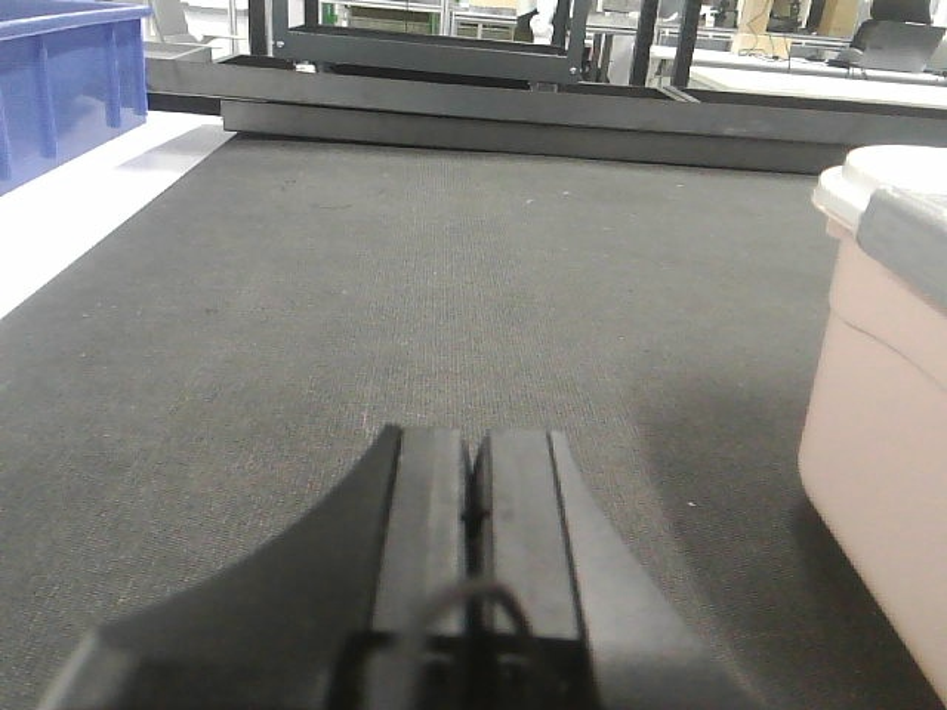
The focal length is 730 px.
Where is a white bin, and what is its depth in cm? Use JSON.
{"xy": [873, 451], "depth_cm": 26.6}
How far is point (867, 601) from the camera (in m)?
0.276
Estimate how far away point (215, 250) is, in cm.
58.6
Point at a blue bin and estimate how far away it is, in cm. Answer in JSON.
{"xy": [74, 92], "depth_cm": 81.0}
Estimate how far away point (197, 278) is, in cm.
53.3
